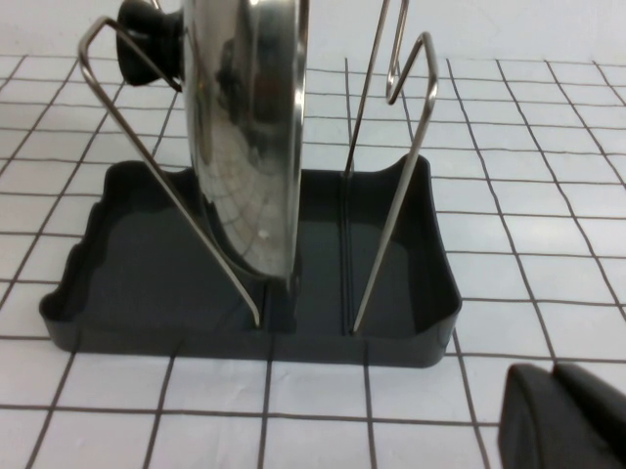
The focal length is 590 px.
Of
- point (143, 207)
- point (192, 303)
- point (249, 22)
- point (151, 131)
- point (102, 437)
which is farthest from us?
point (151, 131)

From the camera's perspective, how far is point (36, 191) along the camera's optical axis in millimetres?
398

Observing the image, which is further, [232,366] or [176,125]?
[176,125]

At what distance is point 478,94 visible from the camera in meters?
0.537

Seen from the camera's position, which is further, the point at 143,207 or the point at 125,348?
the point at 143,207

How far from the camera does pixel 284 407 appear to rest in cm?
28.7

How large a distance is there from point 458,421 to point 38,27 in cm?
48.5

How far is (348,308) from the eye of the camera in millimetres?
336

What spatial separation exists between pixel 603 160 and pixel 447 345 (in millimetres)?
252

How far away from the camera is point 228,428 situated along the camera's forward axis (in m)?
0.277

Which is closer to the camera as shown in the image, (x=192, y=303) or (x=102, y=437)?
(x=102, y=437)

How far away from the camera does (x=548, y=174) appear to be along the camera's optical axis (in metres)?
0.452

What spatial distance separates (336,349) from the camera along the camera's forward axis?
0.300 metres

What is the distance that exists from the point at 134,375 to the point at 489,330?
192mm

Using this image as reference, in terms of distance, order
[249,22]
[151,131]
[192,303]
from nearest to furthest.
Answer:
[249,22] < [192,303] < [151,131]

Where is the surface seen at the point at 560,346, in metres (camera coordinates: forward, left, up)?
(0.329, -0.138, -0.055)

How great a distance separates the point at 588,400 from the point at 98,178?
1.232ft

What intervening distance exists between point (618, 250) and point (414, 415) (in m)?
0.198

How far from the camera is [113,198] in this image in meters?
0.381

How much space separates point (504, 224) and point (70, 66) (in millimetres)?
391

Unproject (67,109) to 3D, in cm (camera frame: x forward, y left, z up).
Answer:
(47.5, 19.3, 10.9)

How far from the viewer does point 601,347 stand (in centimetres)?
33.0

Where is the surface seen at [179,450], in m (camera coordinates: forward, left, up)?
(0.268, 0.059, -0.091)
